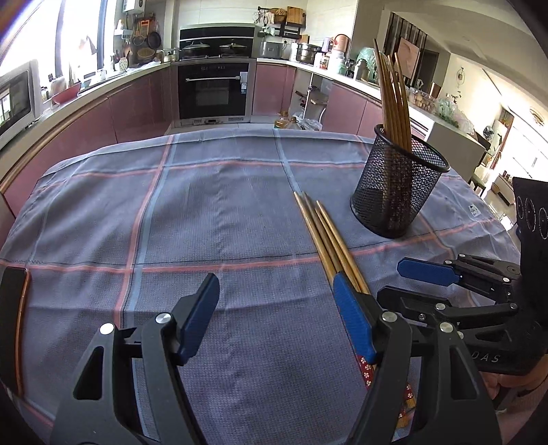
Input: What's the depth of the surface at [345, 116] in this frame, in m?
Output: 1.058 m.
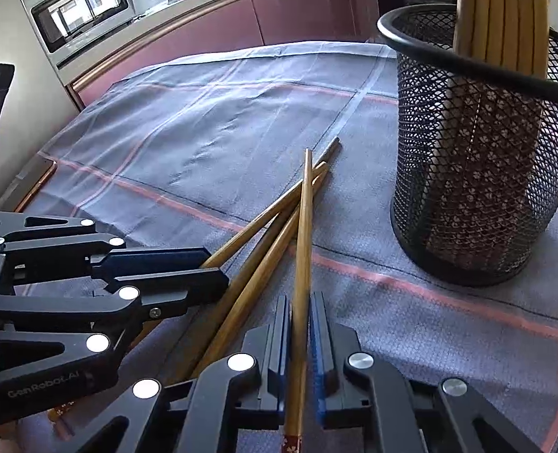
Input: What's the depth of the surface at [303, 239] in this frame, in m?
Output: 0.134 m.
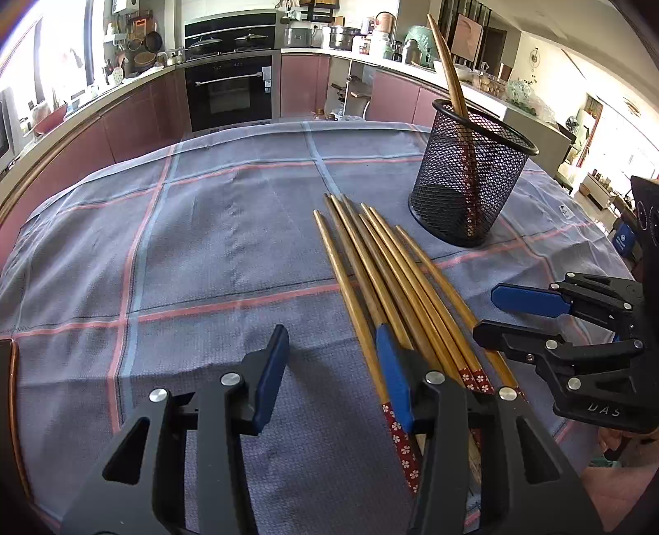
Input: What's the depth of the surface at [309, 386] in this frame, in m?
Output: 0.112 m.
